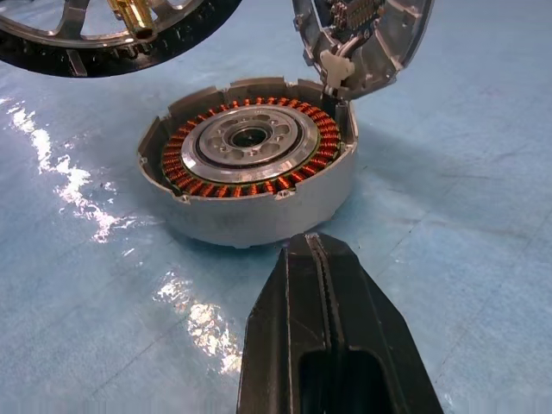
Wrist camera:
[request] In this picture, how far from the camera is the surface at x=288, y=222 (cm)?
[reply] About 12.7 centimetres.
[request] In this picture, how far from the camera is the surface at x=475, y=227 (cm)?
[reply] About 13.9 centimetres.
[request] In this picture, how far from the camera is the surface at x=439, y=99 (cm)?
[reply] About 21.0 centimetres.
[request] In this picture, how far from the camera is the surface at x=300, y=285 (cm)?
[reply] About 7.1 centimetres.
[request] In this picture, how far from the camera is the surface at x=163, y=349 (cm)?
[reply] About 12.0 centimetres.
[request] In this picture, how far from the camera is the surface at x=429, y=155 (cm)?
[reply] About 17.3 centimetres.
